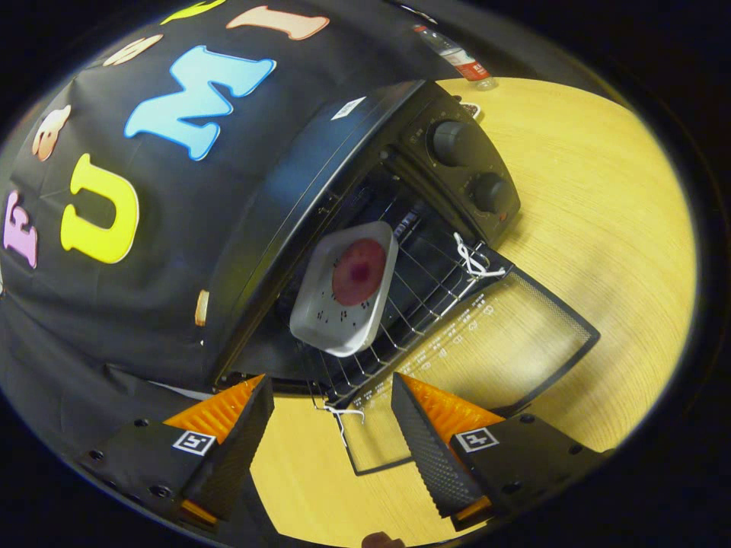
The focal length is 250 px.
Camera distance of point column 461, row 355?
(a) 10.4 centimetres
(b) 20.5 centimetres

(b) 20.5 centimetres

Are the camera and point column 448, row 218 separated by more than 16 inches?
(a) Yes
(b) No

(b) No

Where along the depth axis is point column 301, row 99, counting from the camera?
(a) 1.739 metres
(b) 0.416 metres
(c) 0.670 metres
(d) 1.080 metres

(b) 0.416 metres

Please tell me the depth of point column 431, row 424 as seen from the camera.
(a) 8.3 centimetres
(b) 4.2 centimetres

(a) 8.3 centimetres

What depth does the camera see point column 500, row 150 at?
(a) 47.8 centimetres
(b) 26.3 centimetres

(b) 26.3 centimetres

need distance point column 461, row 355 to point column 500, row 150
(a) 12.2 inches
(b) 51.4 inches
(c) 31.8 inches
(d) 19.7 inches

(a) 12.2 inches

